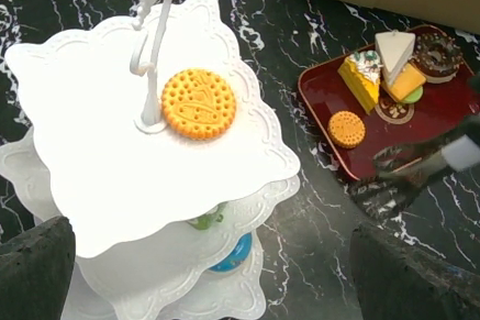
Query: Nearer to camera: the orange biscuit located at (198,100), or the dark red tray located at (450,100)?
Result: The orange biscuit.
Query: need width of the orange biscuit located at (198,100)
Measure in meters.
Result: Around 0.047 m.
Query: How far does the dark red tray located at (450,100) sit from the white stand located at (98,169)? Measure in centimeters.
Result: Around 53.3 cm.
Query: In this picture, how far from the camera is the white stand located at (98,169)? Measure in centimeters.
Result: Around 28.4 cm.
